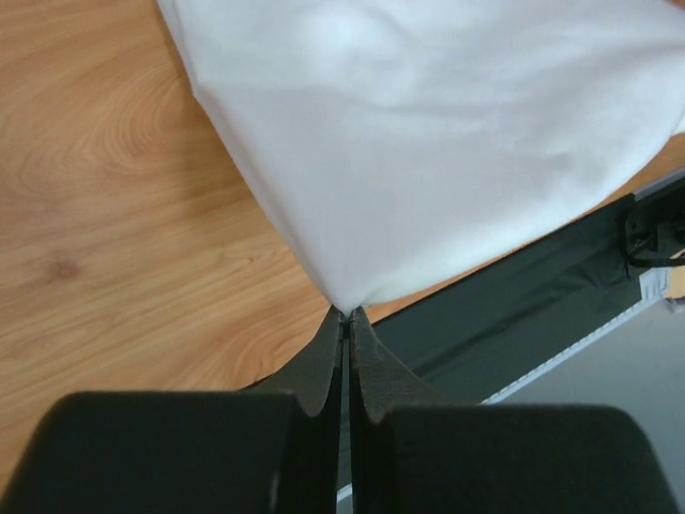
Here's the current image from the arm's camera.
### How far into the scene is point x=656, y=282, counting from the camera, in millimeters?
424 mm.

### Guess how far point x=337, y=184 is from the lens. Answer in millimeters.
170 mm, roughly.

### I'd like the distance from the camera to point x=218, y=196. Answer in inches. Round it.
That's 10 in.

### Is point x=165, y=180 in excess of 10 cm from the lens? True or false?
True

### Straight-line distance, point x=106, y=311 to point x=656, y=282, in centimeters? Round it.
Straight line: 49 cm.

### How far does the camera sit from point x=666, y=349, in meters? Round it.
It's 0.46 m away.

